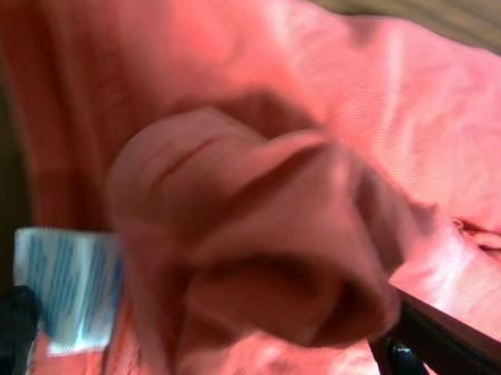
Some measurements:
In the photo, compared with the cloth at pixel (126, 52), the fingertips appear lower.
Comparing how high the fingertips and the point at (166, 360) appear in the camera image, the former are higher.
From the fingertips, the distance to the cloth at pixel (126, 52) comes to 3 inches.
